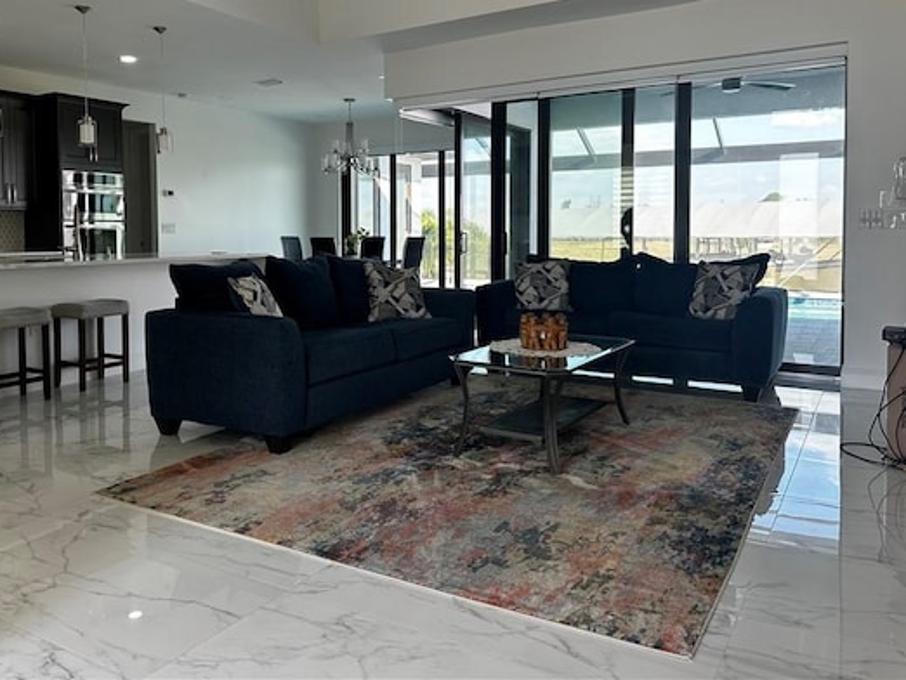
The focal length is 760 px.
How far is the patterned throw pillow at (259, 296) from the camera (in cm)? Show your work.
Endpoints: (229, 278), (282, 316)
True size ≈ 35.7 cm
Apparent size = √((282 - 229)² + (316 - 278)²) = 65 px
Depth = focal length · true size / apparent size = 760 · 35.7 / 65 = 417.4 cm
